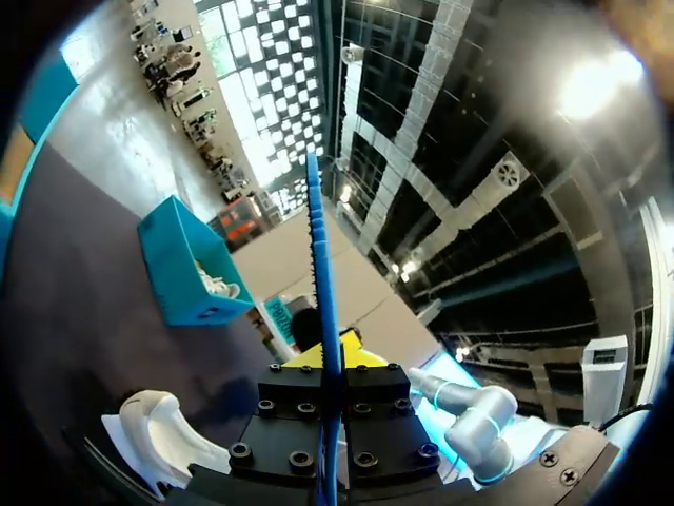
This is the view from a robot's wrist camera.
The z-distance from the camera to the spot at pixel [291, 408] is 7.1 cm.
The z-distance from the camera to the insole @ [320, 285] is 9.4 cm.
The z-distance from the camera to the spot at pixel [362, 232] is 904.1 cm.
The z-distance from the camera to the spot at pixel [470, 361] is 711.2 cm.
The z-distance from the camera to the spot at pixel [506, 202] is 413.5 cm.
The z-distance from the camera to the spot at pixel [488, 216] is 473.6 cm.
